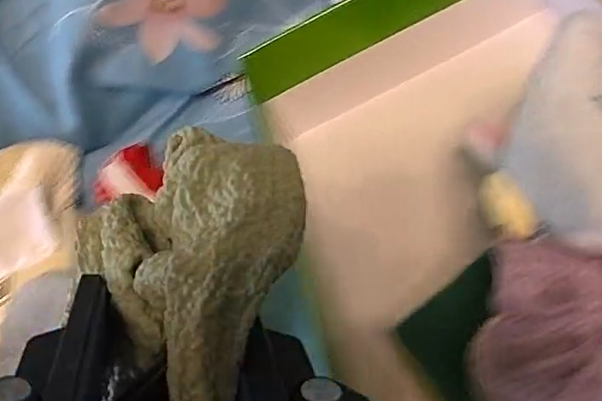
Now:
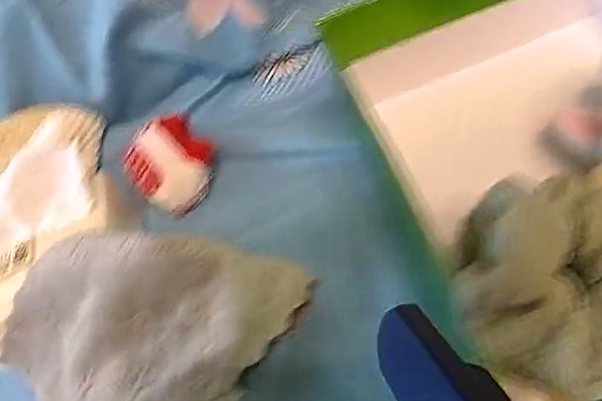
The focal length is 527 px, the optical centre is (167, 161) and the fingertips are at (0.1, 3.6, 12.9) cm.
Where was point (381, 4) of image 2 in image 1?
[305, 31]
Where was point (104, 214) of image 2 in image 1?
[69, 251]
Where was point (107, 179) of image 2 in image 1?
[75, 214]
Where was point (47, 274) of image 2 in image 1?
[23, 309]
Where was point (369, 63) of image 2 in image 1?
[294, 94]
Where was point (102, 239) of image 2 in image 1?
[65, 278]
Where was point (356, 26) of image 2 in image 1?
[278, 56]
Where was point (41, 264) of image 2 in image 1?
[18, 300]
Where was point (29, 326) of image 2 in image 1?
[13, 354]
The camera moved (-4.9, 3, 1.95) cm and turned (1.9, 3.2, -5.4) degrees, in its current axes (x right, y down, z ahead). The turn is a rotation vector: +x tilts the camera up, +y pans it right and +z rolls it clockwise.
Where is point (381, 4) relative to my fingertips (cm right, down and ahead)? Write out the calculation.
In image 1: (305, 31)
Lens distortion: too large to triangulate
Depth by eye ≈ 25.4 cm
Right of the camera ≈ 11.4 cm
Down from the camera ≈ -8.3 cm
Offset = (right, down, depth) - fingertips = (11.4, -8.3, 25.4) - (0.1, 3.6, 12.9) = (11.3, -11.9, 12.5) cm
Between the fingers? no
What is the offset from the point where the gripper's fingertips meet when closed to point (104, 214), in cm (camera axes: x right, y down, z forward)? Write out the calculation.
In image 1: (69, 251)
Lens distortion: small
With the camera's turn undone = (69, 251) rotated by (-1.9, -3.2, 5.4) degrees = (28, 259)
Parallax in x = 28 - 104 = -76 px
Pixels from centre = 28 - 167 = -139 px
Depth = (focal length × move right - pixels from centre × move ahead) / parallax = (527 × (-4.9) - (-139) × 1.95) / (-76) = (-2582.3 - (-271.05)) / (-76) = -2311.25 / (-76) = 30.4 cm
Right of the camera = (x - centre x) × depth / focal length = (104 - 167) × 30.4 / 527 = -3.6 cm
Down from the camera = (y - centre y) × depth / focal length = (214 - 161) × 30.4 / 527 = 3.1 cm
Offset = (right, down, depth) - fingertips = (-3.6, 3.1, 30.4) - (0.1, 3.6, 12.9) = (-3.7, -0.5, 17.5) cm
Between the fingers? no
